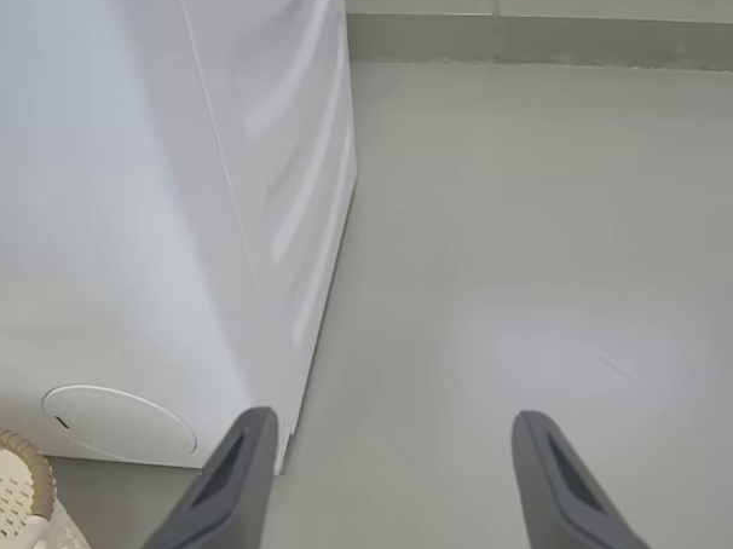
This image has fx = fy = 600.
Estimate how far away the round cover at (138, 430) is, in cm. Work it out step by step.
True size ≈ 10.3 cm
Edges: (44, 399), (193, 449)
Size in the image = √((193 - 44)² + (449 - 399)²) = 157 px
Depth = focal length × true size / size in the image = 600 × 10.3 / 157 = 39.4 cm
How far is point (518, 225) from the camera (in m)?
0.642
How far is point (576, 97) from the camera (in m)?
0.809
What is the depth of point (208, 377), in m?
0.352
